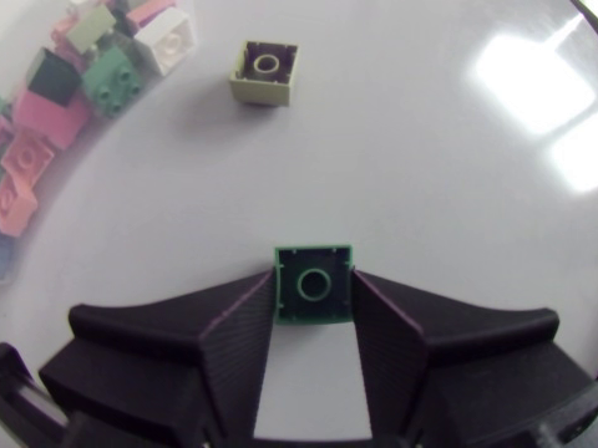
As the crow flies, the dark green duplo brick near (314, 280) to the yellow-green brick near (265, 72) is 10.4 centimetres.
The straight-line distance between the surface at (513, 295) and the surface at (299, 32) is 22.0 centimetres.
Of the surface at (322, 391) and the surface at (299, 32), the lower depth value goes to the surface at (322, 391).
